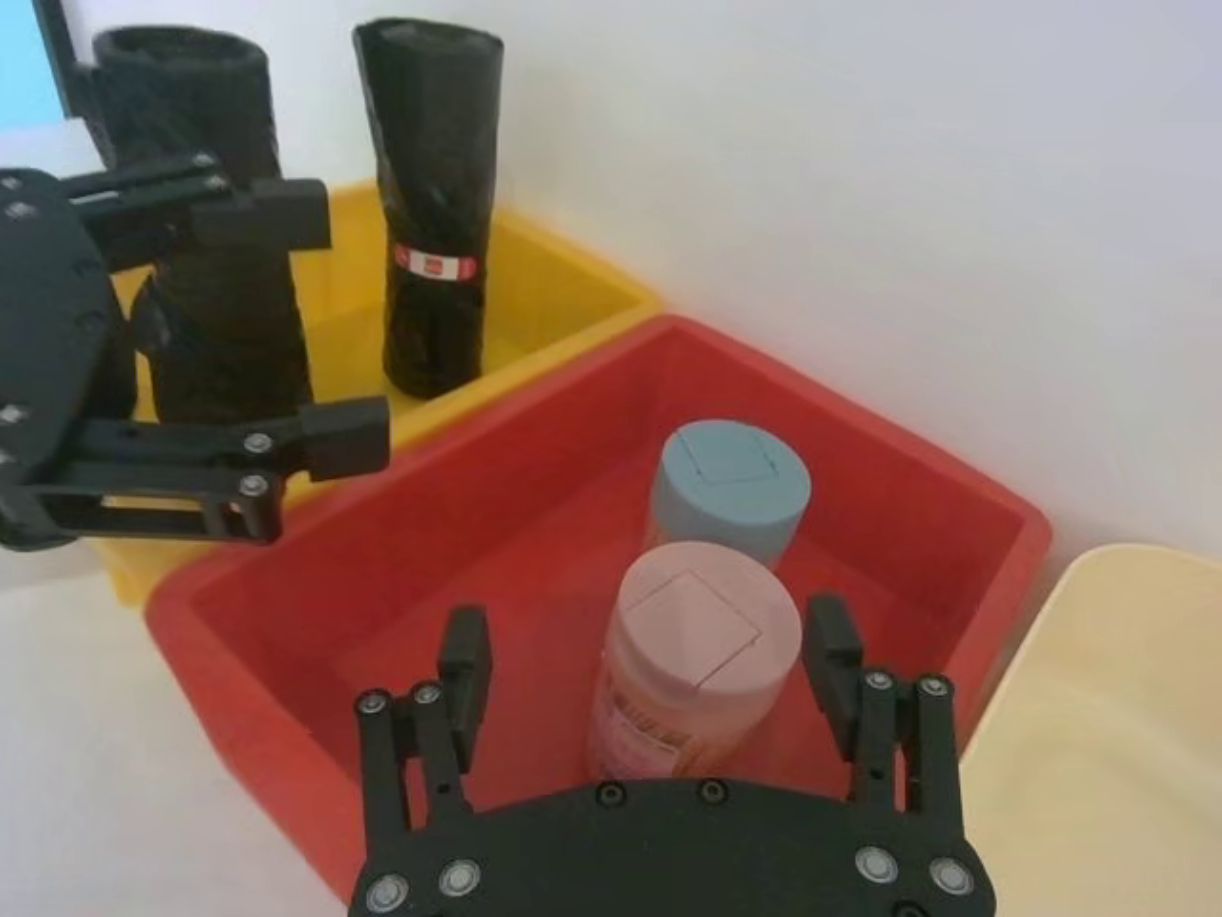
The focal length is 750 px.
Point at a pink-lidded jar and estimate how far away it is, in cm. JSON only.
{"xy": [695, 623], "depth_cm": 19.1}
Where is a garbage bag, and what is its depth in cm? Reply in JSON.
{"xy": [432, 191], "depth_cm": 29.5}
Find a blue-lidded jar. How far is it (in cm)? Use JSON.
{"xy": [730, 478], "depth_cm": 23.5}
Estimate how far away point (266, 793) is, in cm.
15.9
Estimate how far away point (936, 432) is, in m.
0.303
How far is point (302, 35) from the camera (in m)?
0.443
